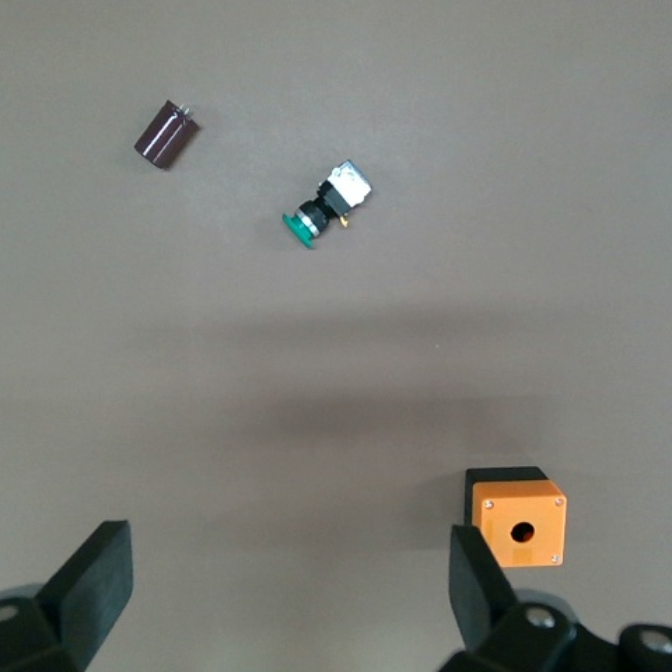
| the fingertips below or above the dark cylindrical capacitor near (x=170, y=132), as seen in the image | Below |
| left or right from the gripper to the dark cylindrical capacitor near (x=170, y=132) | Left |
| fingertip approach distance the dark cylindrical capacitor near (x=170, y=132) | 324mm |
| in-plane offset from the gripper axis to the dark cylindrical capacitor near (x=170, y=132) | Left: 124mm, then up: 200mm |
